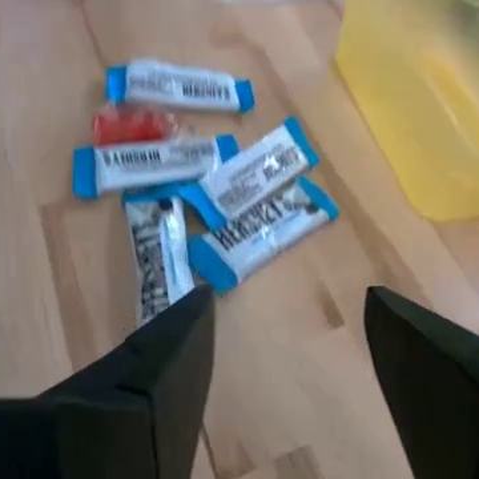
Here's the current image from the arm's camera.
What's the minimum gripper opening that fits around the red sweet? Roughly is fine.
Around 2 cm

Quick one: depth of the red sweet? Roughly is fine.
Around 24 cm

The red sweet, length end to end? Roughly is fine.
Around 5 cm

